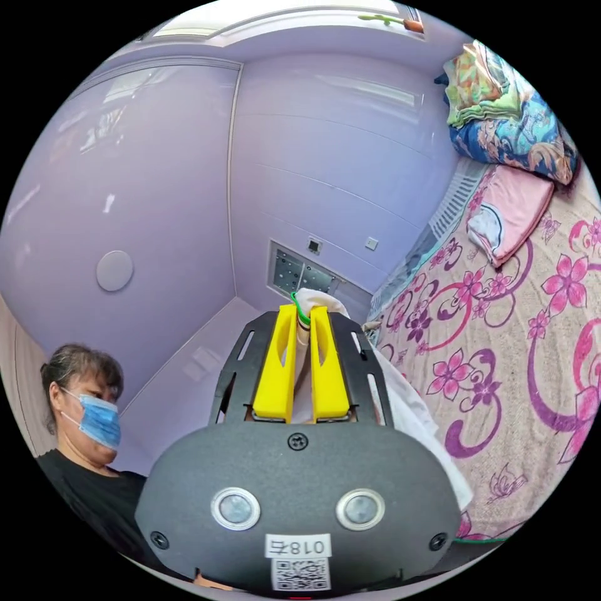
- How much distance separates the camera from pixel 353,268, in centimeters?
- 182 cm
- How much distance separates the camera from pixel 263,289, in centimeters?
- 292 cm
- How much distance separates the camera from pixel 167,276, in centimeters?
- 186 cm
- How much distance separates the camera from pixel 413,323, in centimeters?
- 66 cm
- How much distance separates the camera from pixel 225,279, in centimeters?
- 291 cm
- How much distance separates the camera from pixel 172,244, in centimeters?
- 168 cm
